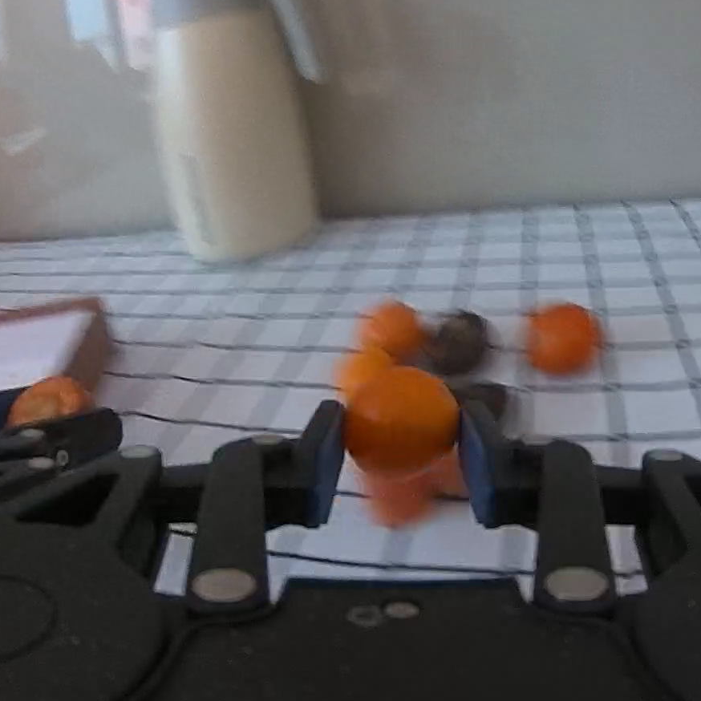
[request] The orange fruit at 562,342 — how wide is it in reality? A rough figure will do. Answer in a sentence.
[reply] The physical width of the orange fruit at 562,342 comes out to 4cm.
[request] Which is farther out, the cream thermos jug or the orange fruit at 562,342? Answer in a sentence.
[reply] Of the cream thermos jug and the orange fruit at 562,342, the one farther from the camera is the cream thermos jug.
